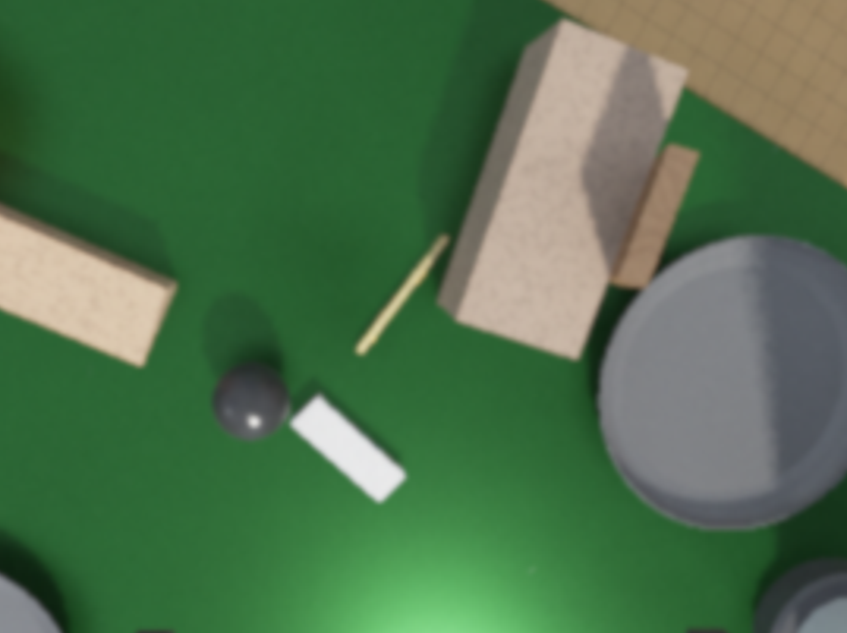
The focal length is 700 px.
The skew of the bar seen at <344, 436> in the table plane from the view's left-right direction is 45 degrees.
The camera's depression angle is 78 degrees.
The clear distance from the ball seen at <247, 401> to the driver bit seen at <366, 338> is 0.042 m.
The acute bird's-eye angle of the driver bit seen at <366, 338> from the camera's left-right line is 52 degrees.
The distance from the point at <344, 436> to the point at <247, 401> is 0.064 m.
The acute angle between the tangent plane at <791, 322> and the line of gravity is 90 degrees.
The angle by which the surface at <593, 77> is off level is 0 degrees.
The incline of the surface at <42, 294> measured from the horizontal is 29 degrees.
